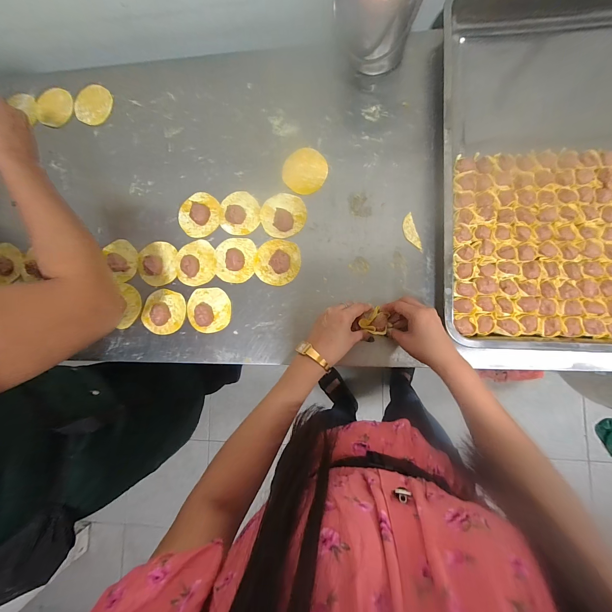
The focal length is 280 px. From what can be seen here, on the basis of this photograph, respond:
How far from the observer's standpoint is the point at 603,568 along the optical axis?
231mm

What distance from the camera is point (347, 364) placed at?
485 millimetres

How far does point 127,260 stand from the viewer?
0.53 meters

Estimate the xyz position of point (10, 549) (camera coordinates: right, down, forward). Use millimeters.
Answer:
(-376, 310, 354)

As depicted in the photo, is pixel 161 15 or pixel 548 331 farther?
pixel 161 15

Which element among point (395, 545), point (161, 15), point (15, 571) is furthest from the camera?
point (161, 15)

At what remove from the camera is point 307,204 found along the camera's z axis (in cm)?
49.9

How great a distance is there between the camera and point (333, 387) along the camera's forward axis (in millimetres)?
1184

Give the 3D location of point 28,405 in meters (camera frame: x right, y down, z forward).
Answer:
(-0.358, 0.128, 0.360)

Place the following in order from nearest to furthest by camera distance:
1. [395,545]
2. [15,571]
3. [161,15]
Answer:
[395,545] → [15,571] → [161,15]

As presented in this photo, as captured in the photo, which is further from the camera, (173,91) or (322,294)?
(173,91)

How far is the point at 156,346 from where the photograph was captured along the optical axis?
50.7 centimetres

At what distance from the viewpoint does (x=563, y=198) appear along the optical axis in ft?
1.40

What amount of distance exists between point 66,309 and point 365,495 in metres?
0.35

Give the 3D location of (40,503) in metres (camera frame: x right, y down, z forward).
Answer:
(-0.342, 0.254, 0.359)

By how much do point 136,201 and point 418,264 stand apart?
53.9 cm

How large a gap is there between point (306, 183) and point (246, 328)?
28.1cm

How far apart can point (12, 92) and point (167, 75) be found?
0.32 m

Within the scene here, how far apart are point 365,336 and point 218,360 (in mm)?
262

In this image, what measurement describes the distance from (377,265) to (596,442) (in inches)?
51.47

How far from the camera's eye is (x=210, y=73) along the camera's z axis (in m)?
0.60

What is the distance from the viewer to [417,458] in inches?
13.35
